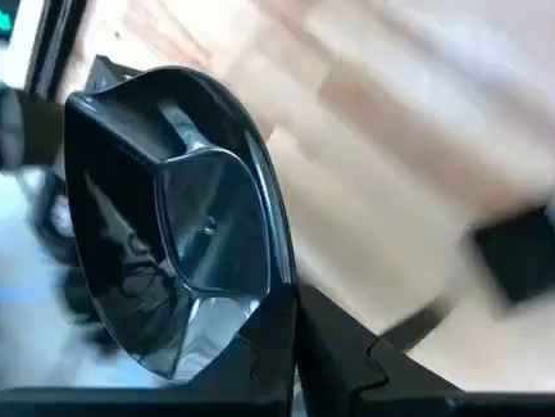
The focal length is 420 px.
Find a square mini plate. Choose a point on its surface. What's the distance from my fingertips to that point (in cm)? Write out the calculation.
Where the fingertips would meet: pixel (301, 307), depth ≈ 11.0 cm
Square mini plate: pixel (530, 249), depth ≈ 27.3 cm
Ahead = object depth - fingertip depth = 27.3 - 11.0 = 16.3 cm
Right of the fingertips ≈ 16.7 cm
Down from the fingertips ≈ -0.9 cm
Distance = √(ahead² + right² + down²) = √(16.3² + 16.7² + (-0.9)²) = 23.4 cm
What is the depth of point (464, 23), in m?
0.295
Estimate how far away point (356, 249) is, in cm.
35.8
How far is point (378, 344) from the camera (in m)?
0.073
